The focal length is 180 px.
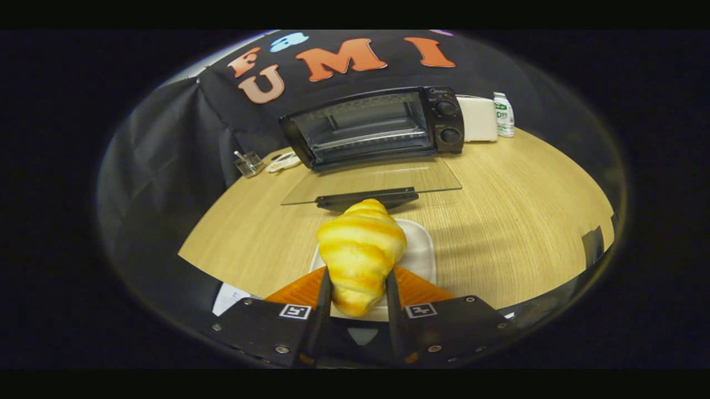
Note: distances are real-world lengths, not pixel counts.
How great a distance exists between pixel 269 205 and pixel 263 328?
0.41m

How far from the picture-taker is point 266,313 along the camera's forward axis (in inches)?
2.39

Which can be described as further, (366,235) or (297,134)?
(297,134)

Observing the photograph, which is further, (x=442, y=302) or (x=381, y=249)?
(x=381, y=249)

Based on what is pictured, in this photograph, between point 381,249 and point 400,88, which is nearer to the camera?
point 381,249

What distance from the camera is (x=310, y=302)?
0.09 metres

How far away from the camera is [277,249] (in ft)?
0.95

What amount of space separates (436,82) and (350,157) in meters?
0.68

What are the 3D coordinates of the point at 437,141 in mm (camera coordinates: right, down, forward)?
(152, -147, 313)

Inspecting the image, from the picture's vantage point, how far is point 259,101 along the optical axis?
78.3 centimetres

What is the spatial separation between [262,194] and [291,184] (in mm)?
106

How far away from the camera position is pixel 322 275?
125 mm

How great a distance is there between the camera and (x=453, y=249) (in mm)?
198

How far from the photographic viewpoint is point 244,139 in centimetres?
103.6

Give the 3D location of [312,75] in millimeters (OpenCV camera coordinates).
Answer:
(-235, -745, 645)

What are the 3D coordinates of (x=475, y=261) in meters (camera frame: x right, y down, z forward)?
(0.137, 0.074, 0.176)

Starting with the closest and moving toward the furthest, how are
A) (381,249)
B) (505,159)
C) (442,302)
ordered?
1. (442,302)
2. (381,249)
3. (505,159)

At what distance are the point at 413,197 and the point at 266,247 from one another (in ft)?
0.90

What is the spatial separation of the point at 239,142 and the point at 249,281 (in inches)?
50.20

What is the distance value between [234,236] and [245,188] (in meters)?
0.32

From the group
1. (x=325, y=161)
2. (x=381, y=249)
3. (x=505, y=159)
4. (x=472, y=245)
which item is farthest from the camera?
(x=325, y=161)

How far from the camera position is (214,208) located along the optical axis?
55.6 cm

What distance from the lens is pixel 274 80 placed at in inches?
26.08
